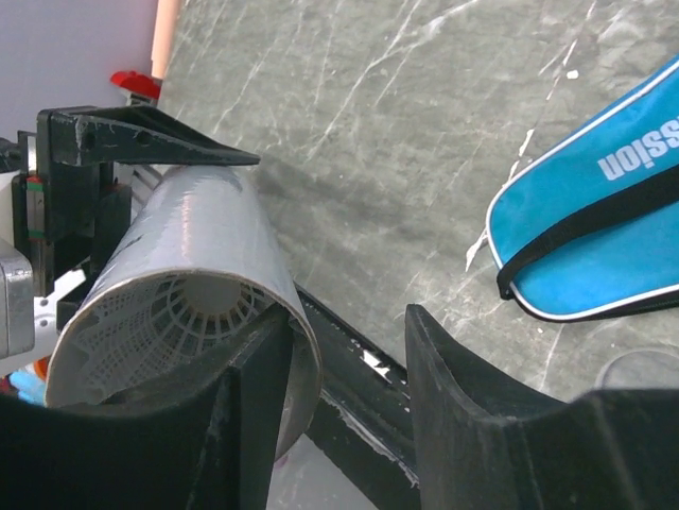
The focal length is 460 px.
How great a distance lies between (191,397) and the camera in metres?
0.071

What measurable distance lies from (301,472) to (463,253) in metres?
0.284

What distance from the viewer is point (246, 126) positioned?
52.0cm

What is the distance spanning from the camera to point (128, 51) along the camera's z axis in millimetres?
635

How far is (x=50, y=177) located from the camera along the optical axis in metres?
0.211

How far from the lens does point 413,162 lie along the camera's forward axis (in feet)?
1.246

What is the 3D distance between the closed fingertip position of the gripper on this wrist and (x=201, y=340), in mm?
63

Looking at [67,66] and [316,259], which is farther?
[67,66]

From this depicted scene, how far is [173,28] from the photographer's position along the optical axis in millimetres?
612

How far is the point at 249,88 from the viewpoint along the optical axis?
1.686ft

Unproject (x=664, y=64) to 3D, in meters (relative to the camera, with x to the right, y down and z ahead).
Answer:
(0.196, -0.115, 0.263)

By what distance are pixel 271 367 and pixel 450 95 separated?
305mm

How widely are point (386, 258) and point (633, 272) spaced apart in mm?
192

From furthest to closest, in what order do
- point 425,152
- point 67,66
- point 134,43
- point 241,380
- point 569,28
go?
point 134,43, point 67,66, point 425,152, point 569,28, point 241,380

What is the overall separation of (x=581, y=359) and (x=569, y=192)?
111 millimetres

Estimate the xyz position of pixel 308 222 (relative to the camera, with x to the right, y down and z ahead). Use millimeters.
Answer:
(-31, -32, 461)

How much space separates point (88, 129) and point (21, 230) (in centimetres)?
5.6

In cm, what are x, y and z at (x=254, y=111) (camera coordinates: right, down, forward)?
(-9.3, -15.8, 51.1)

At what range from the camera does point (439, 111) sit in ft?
1.190

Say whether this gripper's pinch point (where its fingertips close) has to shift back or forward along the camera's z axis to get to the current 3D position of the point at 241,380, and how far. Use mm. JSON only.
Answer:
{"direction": "back", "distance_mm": 61}

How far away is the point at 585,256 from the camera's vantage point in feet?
0.921

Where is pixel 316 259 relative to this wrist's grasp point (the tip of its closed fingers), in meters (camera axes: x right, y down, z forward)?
(-0.024, -0.013, 0.306)

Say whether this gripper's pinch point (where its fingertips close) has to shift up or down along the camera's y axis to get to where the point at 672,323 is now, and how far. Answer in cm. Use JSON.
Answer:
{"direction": "down", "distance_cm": 2.3}

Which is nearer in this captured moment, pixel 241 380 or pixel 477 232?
pixel 241 380

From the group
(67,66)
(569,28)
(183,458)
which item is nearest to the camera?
(183,458)

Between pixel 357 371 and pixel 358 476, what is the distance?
0.314ft

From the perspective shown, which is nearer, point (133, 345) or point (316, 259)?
point (133, 345)
